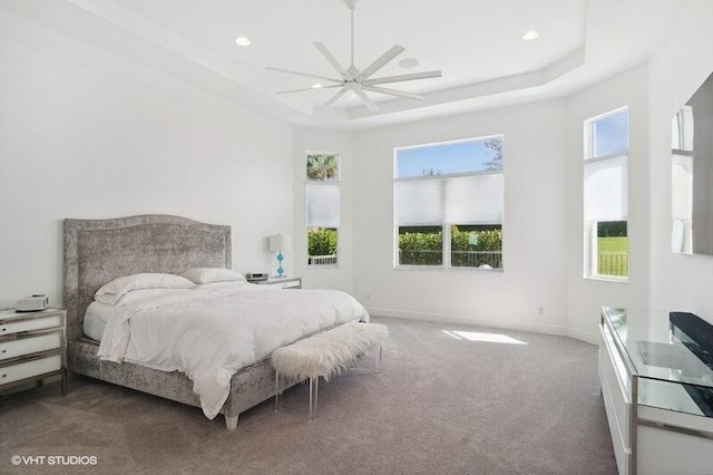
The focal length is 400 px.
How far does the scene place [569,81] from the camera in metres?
4.83

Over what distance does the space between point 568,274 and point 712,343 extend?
10.7ft

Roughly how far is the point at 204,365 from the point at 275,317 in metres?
0.67

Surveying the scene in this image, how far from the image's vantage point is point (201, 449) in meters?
2.44

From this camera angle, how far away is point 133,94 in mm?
4344

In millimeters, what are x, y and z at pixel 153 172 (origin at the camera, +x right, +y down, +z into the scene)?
(-2301, -738, 4543)

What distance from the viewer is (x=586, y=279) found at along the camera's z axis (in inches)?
198

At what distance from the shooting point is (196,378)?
2693 millimetres

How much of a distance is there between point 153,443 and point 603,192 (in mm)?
5187

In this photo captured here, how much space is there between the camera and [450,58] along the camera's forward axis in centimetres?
461

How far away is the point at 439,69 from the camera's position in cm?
489

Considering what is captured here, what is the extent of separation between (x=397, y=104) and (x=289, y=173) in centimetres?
203

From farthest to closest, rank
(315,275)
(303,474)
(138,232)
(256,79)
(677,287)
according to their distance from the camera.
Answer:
(315,275)
(256,79)
(138,232)
(677,287)
(303,474)

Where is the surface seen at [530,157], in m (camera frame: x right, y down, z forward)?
(2.41, -1.10, 5.55)

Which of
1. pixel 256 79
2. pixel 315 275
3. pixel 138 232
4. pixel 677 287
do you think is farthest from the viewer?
pixel 315 275

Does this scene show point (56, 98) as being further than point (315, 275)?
No

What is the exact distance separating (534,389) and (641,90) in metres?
3.42

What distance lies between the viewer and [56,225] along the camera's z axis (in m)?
3.67

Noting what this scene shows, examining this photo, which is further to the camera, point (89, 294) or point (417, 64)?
point (417, 64)

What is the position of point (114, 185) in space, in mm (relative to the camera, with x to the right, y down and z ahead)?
(-2507, -536, 4152)

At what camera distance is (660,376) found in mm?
1772

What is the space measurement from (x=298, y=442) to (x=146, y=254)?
283 cm

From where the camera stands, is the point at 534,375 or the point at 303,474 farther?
the point at 534,375
